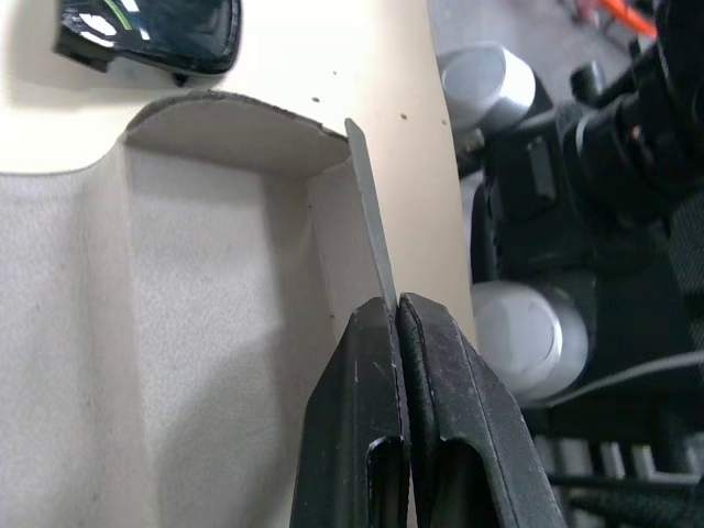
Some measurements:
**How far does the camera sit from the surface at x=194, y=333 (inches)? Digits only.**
4.0

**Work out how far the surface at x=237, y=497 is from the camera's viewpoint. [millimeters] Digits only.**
95

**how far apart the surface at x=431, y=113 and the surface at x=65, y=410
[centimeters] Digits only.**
16.4

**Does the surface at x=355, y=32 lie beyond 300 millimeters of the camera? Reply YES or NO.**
NO.

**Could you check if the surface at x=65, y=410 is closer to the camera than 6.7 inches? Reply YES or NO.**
YES.

